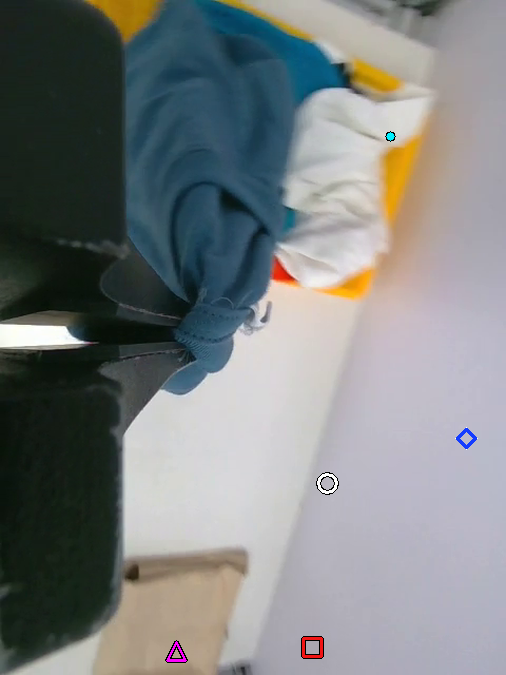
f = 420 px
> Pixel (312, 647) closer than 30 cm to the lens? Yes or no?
no
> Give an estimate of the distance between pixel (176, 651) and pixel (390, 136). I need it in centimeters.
85.9
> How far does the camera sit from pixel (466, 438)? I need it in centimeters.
40.8
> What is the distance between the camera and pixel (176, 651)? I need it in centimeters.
70.2
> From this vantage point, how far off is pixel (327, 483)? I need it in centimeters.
64.3
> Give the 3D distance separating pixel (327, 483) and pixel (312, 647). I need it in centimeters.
26.2
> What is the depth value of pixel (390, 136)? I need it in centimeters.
44.5
